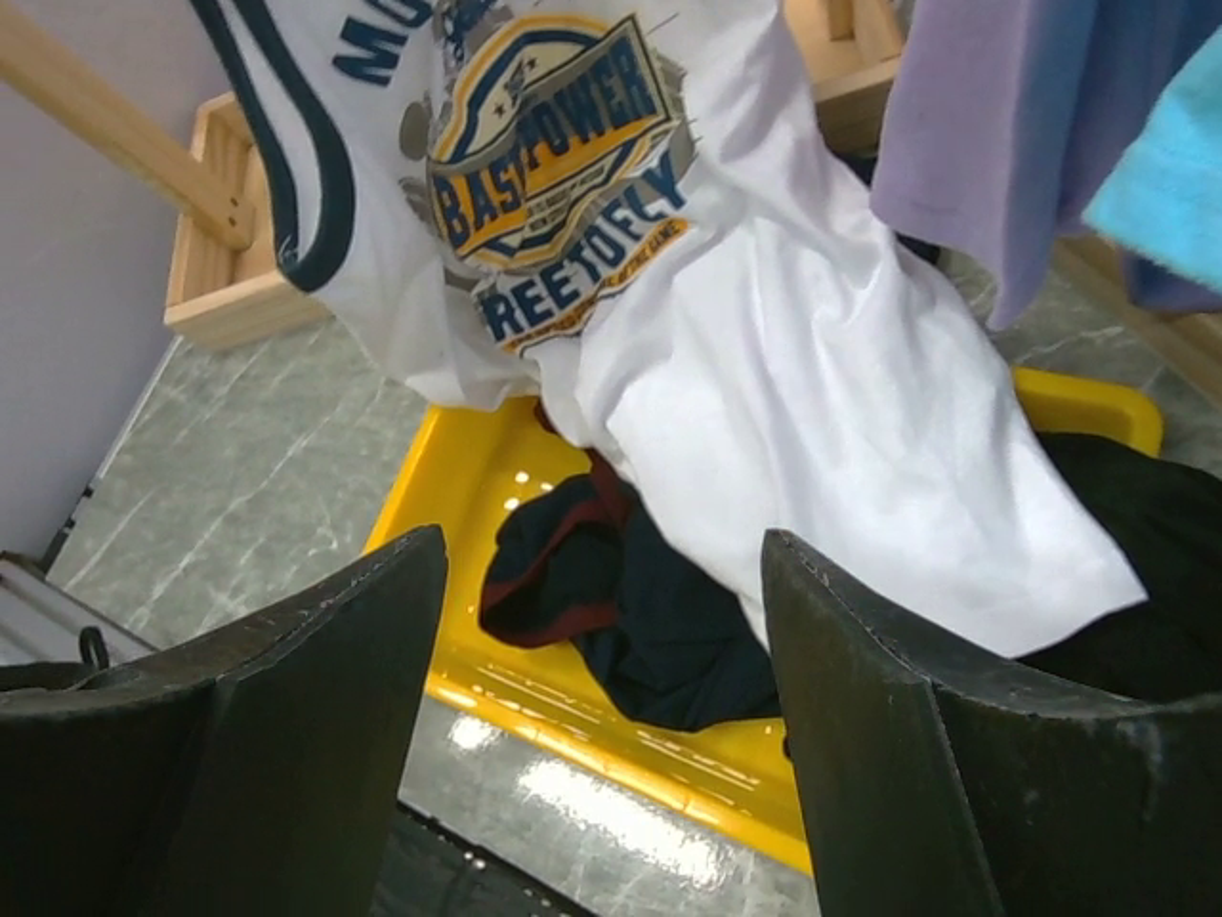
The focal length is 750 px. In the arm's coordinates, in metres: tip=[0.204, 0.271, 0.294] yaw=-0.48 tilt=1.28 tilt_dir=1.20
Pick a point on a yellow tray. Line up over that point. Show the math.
Yellow tray: pixel (472, 467)
Spot straight below the gripper: (804, 678)
Gap right in the image ≈ -0.195 m
Gap up in the image ≈ 0.134 m
Image right, in the arm's axes = (cos(yaw), sin(yaw)) = (cos(-0.48), sin(-0.48)) = (0.887, -0.462)
Image up, in the arm's axes = (-sin(yaw), cos(yaw)) = (0.462, 0.887)
Move = gap right * image right + gap up * image up = -0.195 * (0.887, -0.462) + 0.134 * (0.462, 0.887) = (-0.111, 0.209) m
Goal = tip + move = (0.204, 0.271) + (-0.111, 0.209) = (0.093, 0.480) m
Length of the move = sqrt((-0.111)^2 + 0.209^2) = 0.237 m
Lined up before the move (within 0.02 m)? 0.237 >= 0.02, so no
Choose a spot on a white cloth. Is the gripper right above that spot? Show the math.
White cloth: pixel (587, 205)
Spot straight below the gripper: (804, 678)
Gap right in the image ≈ -0.067 m
Gap up in the image ≈ 0.214 m
Image right, in the arm's axes = (cos(yaw), sin(yaw)) = (cos(-0.48), sin(-0.48)) = (0.887, -0.462)
Image up, in the arm's axes = (-sin(yaw), cos(yaw)) = (0.462, 0.887)
Move = gap right * image right + gap up * image up = -0.067 * (0.887, -0.462) + 0.214 * (0.462, 0.887) = (0.039, 0.221) m
Goal = tip + move = (0.204, 0.271) + (0.039, 0.221) = (0.243, 0.492) m
Length of the move = sqrt(0.039^2 + 0.221^2) = 0.224 m
Lined up (within 0.02 m)? 0.224 >= 0.02, so no
